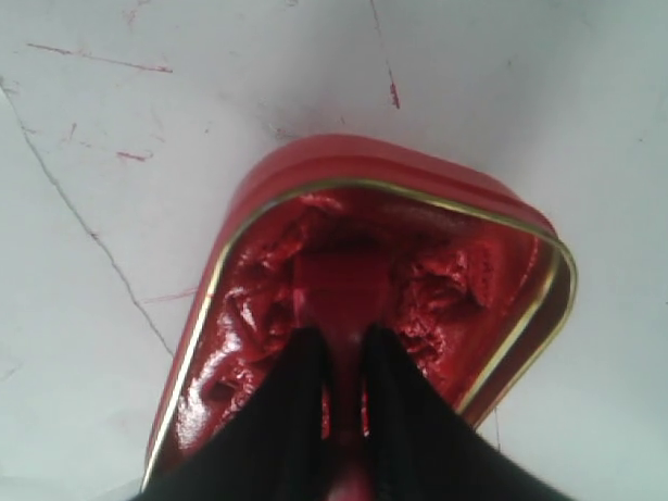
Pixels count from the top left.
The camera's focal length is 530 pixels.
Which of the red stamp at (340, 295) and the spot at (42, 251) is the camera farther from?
the spot at (42, 251)
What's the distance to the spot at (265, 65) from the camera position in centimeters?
16.1cm
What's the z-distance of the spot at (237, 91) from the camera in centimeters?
16.2cm
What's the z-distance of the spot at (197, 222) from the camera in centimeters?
17.4cm
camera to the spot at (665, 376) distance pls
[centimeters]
22.2cm
